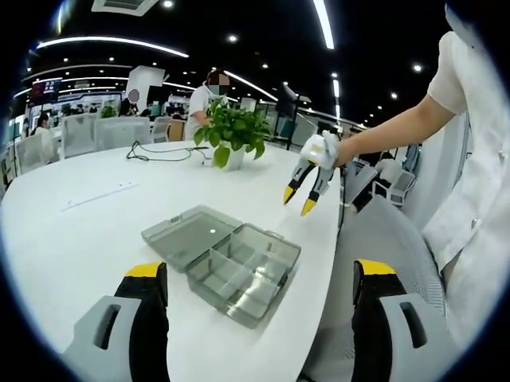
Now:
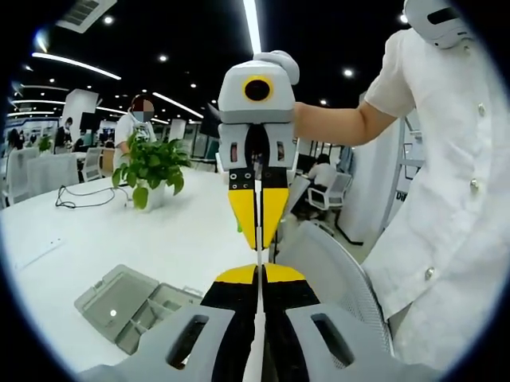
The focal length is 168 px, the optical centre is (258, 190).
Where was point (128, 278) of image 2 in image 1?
[207, 218]
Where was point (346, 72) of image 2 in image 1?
[415, 67]
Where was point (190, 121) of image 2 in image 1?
[261, 101]
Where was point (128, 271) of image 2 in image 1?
[209, 212]
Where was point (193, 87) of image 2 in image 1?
[264, 67]
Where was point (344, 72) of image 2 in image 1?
[413, 67]
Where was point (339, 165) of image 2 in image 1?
[405, 163]
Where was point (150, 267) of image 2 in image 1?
[229, 214]
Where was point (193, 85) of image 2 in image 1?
[264, 66]
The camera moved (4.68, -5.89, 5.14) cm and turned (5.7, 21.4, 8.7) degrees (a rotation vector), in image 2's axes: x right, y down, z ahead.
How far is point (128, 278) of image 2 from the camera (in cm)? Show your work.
Match in image 1: (207, 218)
Lens distortion: too large to triangulate
Depth ~ 21.4 cm
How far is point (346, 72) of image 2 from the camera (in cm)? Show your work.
Match in image 1: (415, 67)
Lens distortion: too large to triangulate
Depth ~ 226.8 cm
